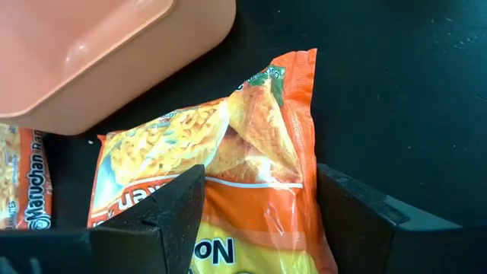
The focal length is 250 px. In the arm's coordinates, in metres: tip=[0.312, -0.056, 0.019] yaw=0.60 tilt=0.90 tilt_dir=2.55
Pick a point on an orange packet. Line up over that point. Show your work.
Orange packet: at (228, 243)
Going straight down, the gripper lands at: (265, 178)
Gap right in the picture: about -0.011 m
Gap up in the picture: about -0.027 m
Picture right, in the arm's axes = (cos(yaw), sin(yaw)) = (cos(0.60), sin(0.60)) = (0.825, 0.565)
Picture up, in the arm's axes = (-sin(yaw), cos(yaw)) = (-0.565, 0.825)
Move = gap right * picture right + gap up * picture up = -0.011 * (0.825, 0.565) + (-0.027) * (-0.565, 0.825) = (0.006, -0.028) m
New position = tip + move = (0.312, -0.056) + (0.006, -0.028) = (0.318, -0.084) m
Length of the move = sqrt(0.006^2 + (-0.028)^2) = 0.029 m
Lined up before moving (within 0.02 m)? 0.029 >= 0.02, so no
